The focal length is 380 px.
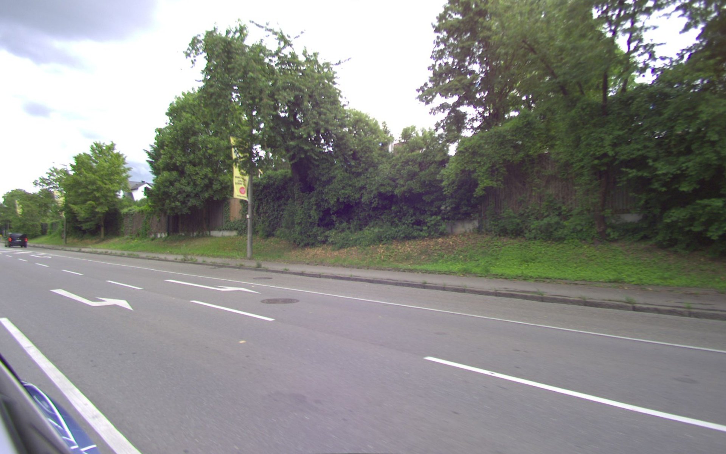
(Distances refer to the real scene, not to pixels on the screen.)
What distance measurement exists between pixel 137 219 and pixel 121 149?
11600mm

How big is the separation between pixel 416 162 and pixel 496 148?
14.6ft

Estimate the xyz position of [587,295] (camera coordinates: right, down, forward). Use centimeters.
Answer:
(526, 155, 863)

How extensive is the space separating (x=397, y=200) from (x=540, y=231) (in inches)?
276

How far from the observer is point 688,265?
411 inches

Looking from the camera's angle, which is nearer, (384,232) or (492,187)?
(492,187)

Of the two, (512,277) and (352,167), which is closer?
(512,277)

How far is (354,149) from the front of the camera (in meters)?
20.1

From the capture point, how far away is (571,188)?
14.2m

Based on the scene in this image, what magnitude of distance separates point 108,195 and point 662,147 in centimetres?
5127

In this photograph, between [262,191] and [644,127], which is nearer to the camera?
[644,127]

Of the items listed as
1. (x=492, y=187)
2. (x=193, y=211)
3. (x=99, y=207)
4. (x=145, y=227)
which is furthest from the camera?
(x=99, y=207)

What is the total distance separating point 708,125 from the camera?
31.1ft

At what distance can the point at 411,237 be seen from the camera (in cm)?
1791

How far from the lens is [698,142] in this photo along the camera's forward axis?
9.93 m

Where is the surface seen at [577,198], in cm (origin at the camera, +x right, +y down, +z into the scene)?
(823, -100, 1407)

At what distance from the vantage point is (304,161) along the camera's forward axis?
68.9 ft

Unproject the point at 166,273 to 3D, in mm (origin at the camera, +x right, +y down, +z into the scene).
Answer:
(-7302, 1761, 14395)

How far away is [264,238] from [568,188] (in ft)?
60.9

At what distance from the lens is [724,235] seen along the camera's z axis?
31.4 ft

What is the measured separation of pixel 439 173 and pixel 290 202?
31.9 ft

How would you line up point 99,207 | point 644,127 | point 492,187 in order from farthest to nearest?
1. point 99,207
2. point 492,187
3. point 644,127

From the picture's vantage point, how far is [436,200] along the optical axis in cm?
1713
